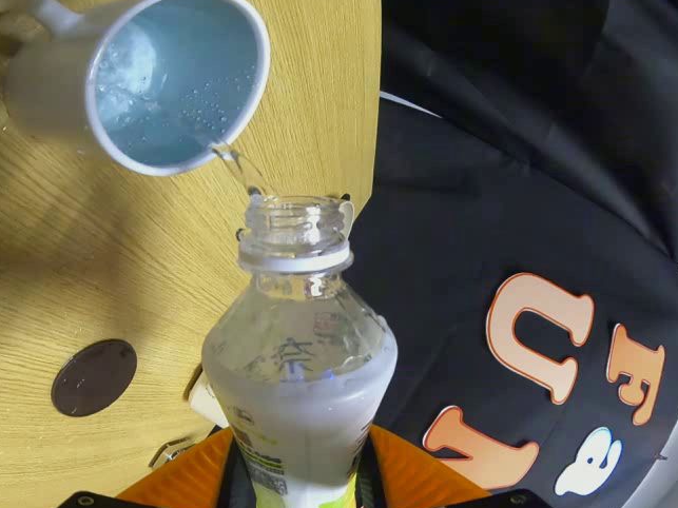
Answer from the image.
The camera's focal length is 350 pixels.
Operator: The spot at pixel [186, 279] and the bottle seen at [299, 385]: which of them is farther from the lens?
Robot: The spot at pixel [186, 279]
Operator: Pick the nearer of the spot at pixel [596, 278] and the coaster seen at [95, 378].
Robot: The coaster seen at [95, 378]
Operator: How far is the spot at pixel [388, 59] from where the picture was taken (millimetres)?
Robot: Around 892 mm
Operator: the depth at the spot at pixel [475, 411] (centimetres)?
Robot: Around 62.5 cm
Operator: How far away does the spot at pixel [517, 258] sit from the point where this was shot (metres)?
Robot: Around 0.831 m
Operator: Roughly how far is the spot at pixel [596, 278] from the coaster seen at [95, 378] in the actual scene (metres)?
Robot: Around 1.144 m
